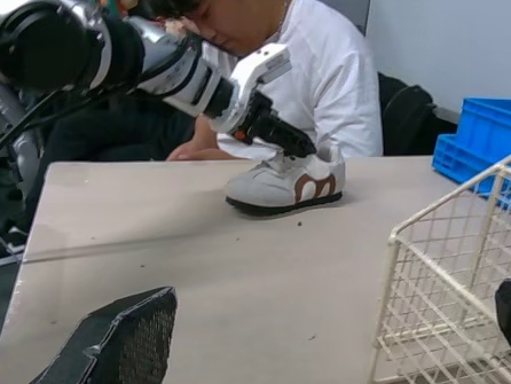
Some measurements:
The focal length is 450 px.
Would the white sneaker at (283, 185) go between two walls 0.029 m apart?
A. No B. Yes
A. No
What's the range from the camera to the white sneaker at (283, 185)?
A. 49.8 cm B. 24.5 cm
A. 49.8 cm
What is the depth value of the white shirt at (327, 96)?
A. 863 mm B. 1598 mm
A. 863 mm
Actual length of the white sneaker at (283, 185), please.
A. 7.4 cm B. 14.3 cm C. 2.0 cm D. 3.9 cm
B. 14.3 cm
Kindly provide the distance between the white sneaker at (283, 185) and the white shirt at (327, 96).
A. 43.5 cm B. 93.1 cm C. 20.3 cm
A. 43.5 cm
